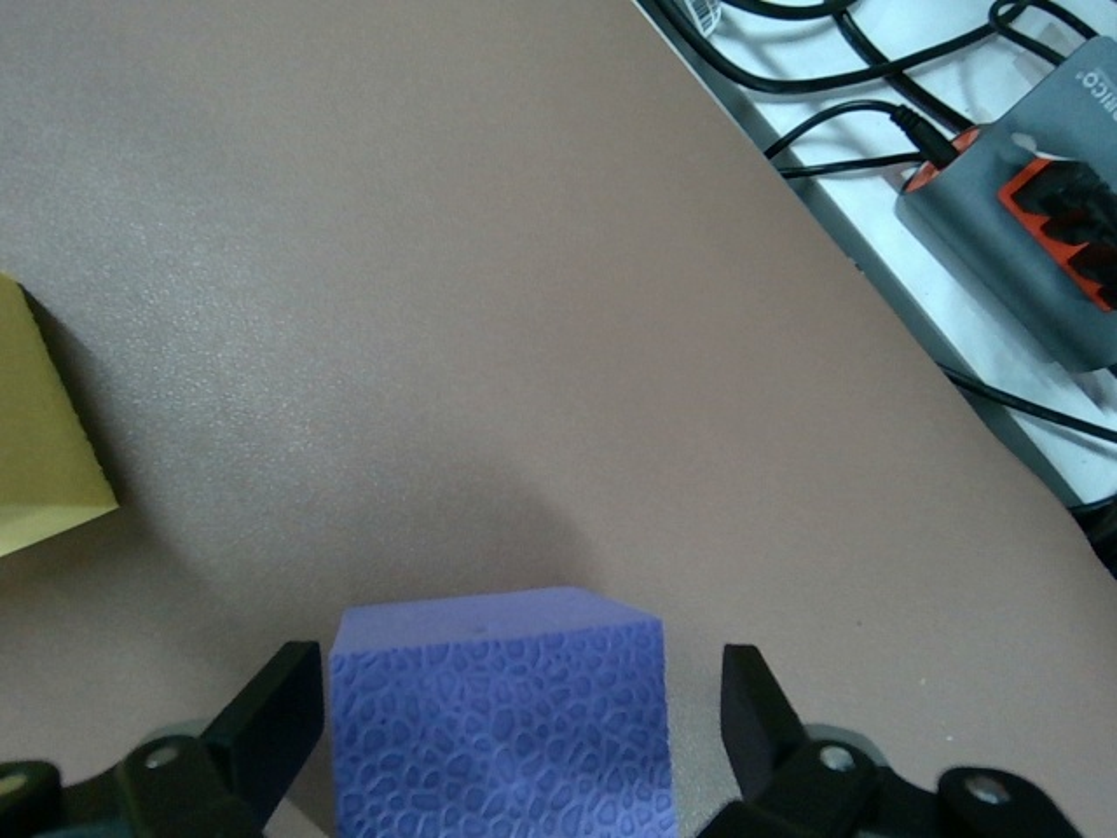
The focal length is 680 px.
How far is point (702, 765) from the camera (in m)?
0.19
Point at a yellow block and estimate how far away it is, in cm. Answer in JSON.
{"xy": [53, 480], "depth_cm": 13.0}
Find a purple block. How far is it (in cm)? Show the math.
Pixel: (498, 714)
Opposite edges: (332, 713), (665, 713)
Size in the image = 665 - 332 = 333 px
Actual size ≈ 6.0 cm
Depth = focal length · actual size / size in the image = 680 · 6.0 / 333 = 12.3 cm
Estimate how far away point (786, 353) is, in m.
0.21
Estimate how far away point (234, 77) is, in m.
0.18
